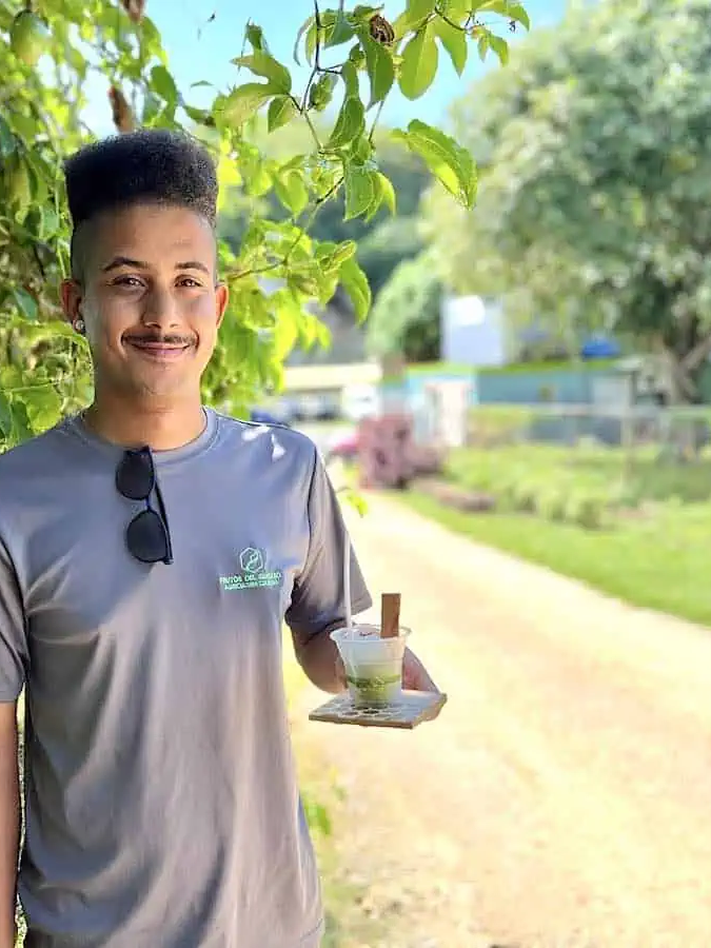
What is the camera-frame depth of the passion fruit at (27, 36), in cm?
162.4
